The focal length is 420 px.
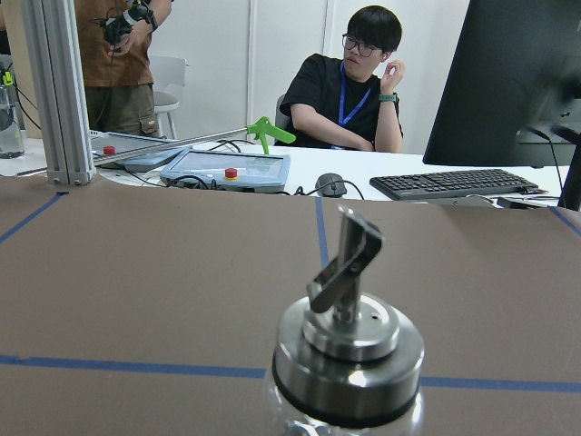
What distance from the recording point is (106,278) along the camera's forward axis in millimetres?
452

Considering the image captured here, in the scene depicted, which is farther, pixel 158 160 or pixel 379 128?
pixel 379 128

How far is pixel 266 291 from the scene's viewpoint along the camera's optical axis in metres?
0.45

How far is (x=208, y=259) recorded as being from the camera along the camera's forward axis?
50.3 cm

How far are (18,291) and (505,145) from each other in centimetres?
82.0

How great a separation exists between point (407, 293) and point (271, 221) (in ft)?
0.75

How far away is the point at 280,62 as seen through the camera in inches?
94.84

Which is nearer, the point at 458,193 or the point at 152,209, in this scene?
the point at 152,209

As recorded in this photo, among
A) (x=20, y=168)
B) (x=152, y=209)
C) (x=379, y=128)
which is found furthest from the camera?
(x=379, y=128)

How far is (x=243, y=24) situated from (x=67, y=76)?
76.16 inches

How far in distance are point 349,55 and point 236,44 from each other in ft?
3.57

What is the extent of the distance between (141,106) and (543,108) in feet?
4.68

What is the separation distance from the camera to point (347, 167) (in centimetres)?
118.9

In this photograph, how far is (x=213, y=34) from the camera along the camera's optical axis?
7.712 ft

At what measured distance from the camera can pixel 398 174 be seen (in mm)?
1168

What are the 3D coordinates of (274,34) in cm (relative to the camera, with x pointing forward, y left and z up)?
(234.8, 9.5, 102.1)

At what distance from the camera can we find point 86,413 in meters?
0.30

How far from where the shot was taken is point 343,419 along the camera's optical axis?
134 mm

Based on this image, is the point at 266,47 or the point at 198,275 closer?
the point at 198,275

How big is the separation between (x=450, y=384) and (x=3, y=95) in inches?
46.41

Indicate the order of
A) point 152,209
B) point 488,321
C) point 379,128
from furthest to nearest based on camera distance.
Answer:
point 379,128 > point 152,209 > point 488,321

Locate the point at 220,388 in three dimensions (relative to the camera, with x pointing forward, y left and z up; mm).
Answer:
(328, 56, -134)

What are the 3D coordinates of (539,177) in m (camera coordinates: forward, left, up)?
(1.211, -0.716, 0.113)
